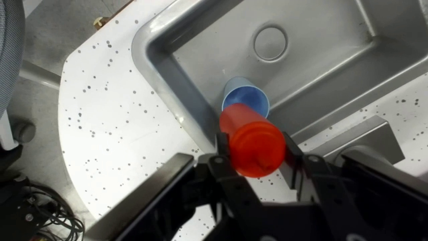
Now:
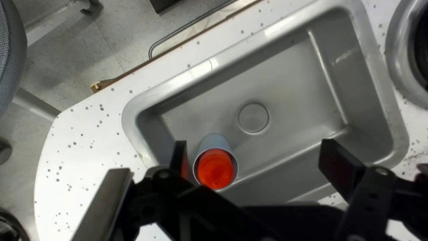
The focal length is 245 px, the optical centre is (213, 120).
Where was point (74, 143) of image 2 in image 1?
[88, 87]
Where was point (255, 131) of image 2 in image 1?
[274, 57]
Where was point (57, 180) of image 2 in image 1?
[80, 127]
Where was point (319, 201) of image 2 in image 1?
[349, 117]
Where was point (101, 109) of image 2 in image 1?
[109, 46]
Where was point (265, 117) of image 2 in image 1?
[283, 40]
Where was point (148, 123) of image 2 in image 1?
[160, 61]
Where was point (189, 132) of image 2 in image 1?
[203, 68]
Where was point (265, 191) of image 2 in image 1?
[290, 118]
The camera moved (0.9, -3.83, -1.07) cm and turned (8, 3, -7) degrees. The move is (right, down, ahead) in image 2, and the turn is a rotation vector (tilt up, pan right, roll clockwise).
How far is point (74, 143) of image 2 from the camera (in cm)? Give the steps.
Same point in image 1: (88, 87)
Lens distortion: small
Without the rotation = (88, 87) rotated by (-8, -3, 7) degrees = (76, 105)
Shift in y = 105 - 143 = -38 px
Pixels from centre = 105 - 120 = -15 px
Depth = (focal length · move down - pixels from centre · move ahead) / shift = (245 · (-3.83) - (-15) · (-1.07)) / (-38) = (-938.35 - 16.05) / (-38) = -954.4 / (-38) = 25.1 cm
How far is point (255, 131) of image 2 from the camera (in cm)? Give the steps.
Same point in image 1: (274, 57)
Lens distortion: small
Without the rotation = (274, 57) rotated by (-8, -3, 7) degrees = (264, 100)
Shift in y = 100 - 131 = -31 px
Pixels from centre = 100 - 120 = -20 px
Depth = (focal length · move down - pixels from centre · move ahead) / shift = (245 · (-3.83) - (-20) · (-1.07)) / (-31) = (-938.35 - 21.4) / (-31) = -959.75 / (-31) = 31.0 cm
